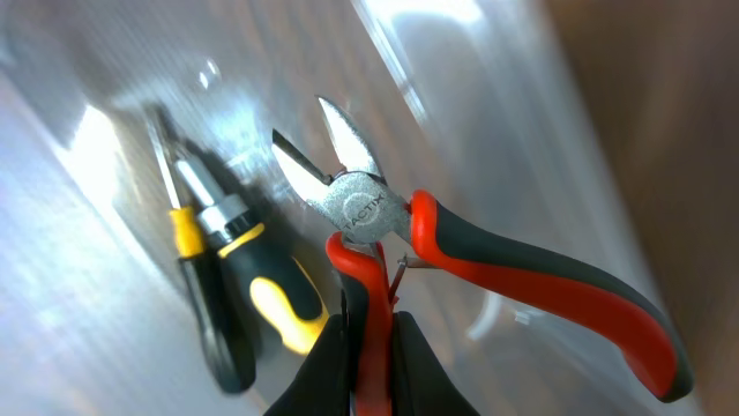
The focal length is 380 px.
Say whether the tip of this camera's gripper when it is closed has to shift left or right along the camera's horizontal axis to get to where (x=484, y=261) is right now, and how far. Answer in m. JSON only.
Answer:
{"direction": "right", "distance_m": 0.025}

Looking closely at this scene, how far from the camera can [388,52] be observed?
186 mm

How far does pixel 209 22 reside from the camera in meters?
0.174

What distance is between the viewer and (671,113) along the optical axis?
0.689 feet

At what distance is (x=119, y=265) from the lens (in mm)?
192

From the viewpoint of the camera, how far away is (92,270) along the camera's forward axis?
191mm

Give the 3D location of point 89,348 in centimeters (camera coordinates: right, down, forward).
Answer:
(-14.8, 7.6, 19.9)

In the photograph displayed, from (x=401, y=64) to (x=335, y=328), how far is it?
0.146 meters

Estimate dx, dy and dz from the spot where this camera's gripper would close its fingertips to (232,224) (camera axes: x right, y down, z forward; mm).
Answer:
(-62, -26, 80)

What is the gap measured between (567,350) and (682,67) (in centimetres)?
17.7

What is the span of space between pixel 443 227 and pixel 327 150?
4.90 inches

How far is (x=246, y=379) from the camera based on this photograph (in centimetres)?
19.0

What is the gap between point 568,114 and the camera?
203mm

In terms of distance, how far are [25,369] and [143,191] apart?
0.384 ft

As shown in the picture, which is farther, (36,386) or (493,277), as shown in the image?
(36,386)

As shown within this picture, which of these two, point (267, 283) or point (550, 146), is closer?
point (267, 283)

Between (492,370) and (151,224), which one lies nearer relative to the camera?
(151,224)

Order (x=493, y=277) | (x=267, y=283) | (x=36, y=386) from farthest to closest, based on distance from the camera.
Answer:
(x=36, y=386), (x=267, y=283), (x=493, y=277)

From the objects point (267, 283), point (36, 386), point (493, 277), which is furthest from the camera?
point (36, 386)

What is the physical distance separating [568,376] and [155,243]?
259mm

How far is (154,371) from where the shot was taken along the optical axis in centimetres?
20.5

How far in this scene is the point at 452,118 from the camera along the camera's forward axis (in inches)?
7.71

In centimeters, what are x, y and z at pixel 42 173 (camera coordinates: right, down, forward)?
(-15.6, -1.6, 17.9)

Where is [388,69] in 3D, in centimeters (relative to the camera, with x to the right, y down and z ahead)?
(1.1, -6.8, 18.7)

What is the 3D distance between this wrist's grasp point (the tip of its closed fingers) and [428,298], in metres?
0.127

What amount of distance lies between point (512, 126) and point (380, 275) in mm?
153

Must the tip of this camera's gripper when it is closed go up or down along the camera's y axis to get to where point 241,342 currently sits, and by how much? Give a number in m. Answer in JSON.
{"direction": "down", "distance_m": 0.035}
